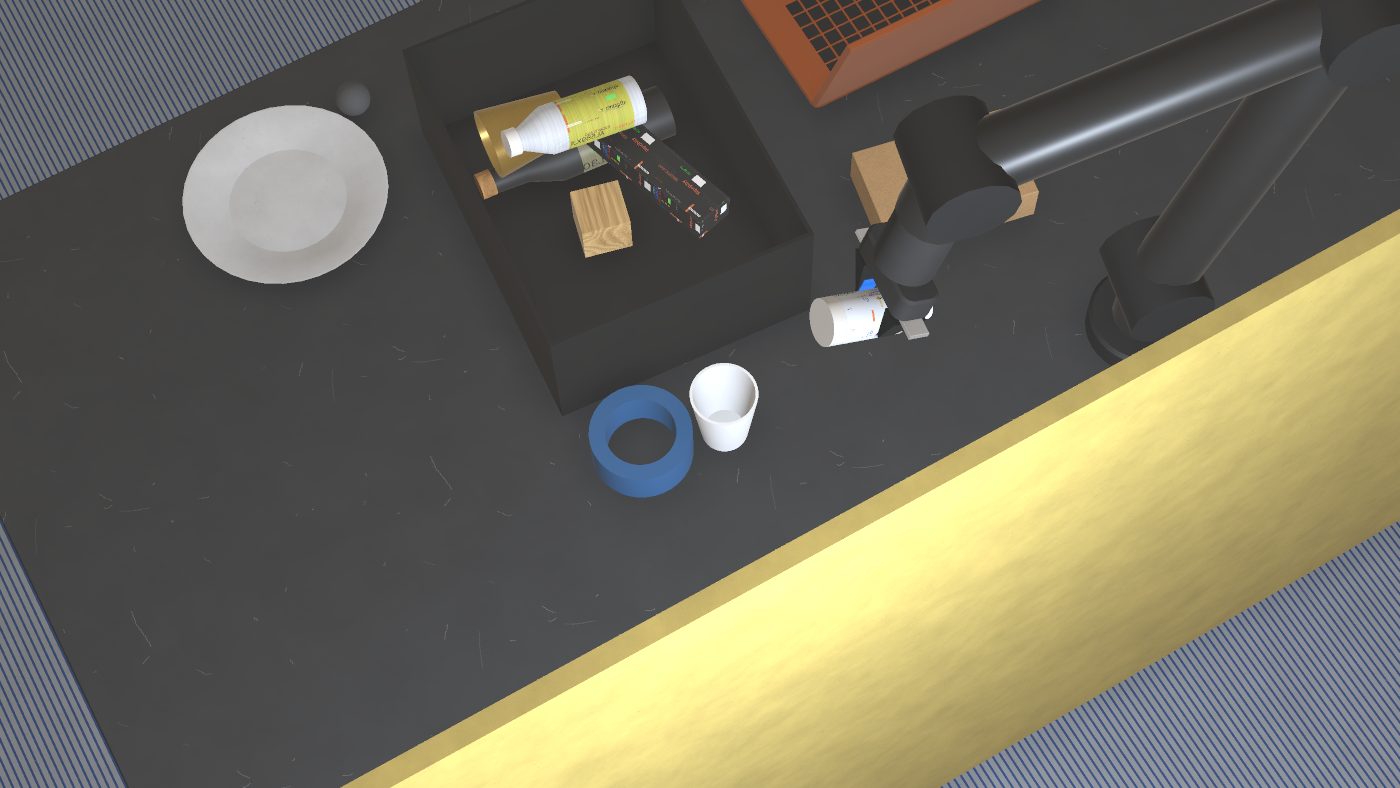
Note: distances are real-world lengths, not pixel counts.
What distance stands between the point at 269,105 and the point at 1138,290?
1023 mm

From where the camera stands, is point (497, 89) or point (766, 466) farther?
point (497, 89)

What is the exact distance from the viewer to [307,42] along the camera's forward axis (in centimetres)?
345.3

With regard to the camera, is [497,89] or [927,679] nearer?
[927,679]

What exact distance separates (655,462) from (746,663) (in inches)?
15.53

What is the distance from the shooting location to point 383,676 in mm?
2314

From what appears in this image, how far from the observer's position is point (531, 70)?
8.446ft

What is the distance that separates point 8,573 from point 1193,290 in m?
1.693

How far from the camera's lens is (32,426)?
2442 mm

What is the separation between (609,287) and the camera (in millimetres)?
2498

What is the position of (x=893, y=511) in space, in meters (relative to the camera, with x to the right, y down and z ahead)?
(0.162, 0.098, 1.873)

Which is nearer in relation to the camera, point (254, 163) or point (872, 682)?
point (872, 682)

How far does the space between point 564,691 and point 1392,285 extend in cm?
88.0

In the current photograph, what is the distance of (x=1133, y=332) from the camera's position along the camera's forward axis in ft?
7.702

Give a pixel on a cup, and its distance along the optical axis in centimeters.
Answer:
[724, 404], 242.1 centimeters

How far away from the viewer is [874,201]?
2.483m

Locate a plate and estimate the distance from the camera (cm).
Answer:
(285,194), 255.6 cm

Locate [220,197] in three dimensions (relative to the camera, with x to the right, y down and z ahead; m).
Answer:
(-0.545, -0.223, 2.552)

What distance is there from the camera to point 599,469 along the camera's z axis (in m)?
2.382
